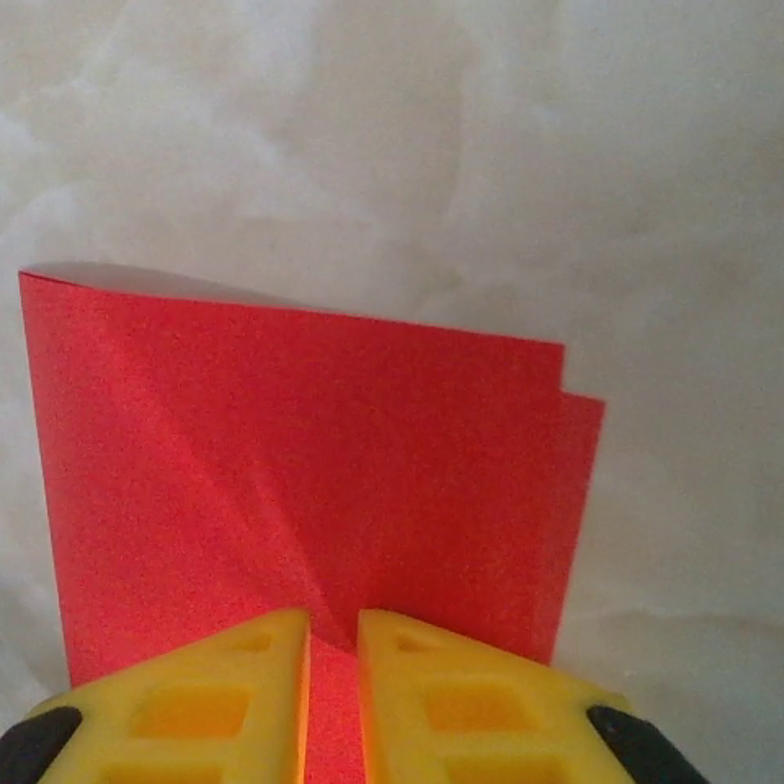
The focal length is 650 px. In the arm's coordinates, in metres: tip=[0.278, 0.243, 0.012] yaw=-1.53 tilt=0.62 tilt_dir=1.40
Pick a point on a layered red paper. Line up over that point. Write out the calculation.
Layered red paper: pixel (252, 461)
Spot straight below the gripper: (345, 634)
Offset right in the image ≈ -0.016 m
Offset up in the image ≈ 0.025 m
Image right, in the arm's axes = (cos(yaw), sin(yaw)) = (cos(-1.53), sin(-1.53)) = (0.041, -0.999)
Image up, in the arm's axes = (-sin(yaw), cos(yaw)) = (0.999, 0.041)
Move = offset right × image right + offset up × image up = -0.016 × (0.041, -0.999) + 0.025 × (0.999, 0.041) = (0.024, 0.017) m
Target = tip + move = (0.278, 0.243) + (0.024, 0.017) = (0.302, 0.260) m
Length of the move = √(0.024² + 0.017²) = 0.029 m
Lined up before the move (within 0.02 m)? 0.029 ≥ 0.02, so no
